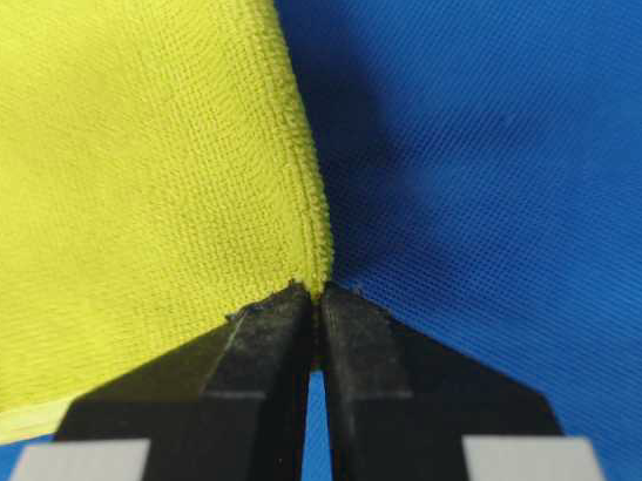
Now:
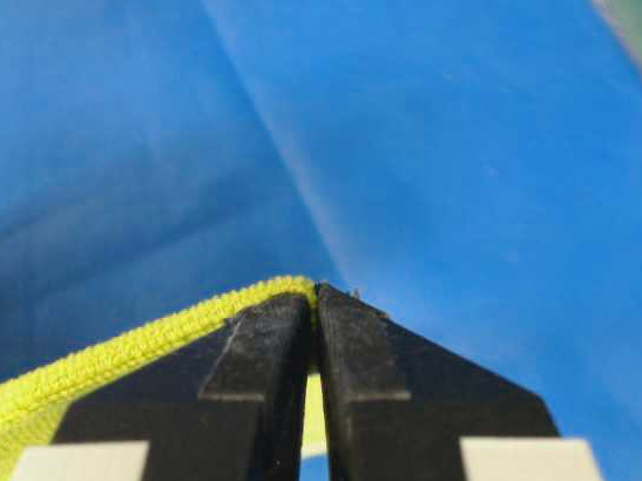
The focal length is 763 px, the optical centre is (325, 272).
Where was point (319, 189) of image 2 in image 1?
out of view
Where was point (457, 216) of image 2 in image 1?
out of view
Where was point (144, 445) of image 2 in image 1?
on the gripper
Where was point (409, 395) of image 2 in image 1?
on the gripper
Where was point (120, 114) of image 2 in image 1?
out of view
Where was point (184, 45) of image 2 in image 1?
out of view
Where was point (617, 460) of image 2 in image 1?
out of view
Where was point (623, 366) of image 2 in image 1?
out of view
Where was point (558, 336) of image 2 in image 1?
out of view
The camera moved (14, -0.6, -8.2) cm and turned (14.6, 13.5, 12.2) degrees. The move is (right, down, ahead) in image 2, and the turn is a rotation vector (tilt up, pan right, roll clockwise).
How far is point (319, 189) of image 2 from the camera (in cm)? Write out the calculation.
In image 1: out of view, so can't triangulate
Estimated depth ≈ 31.4 cm
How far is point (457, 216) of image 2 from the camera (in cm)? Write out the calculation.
In image 1: out of view, so can't triangulate
Estimated depth ≈ 31.7 cm
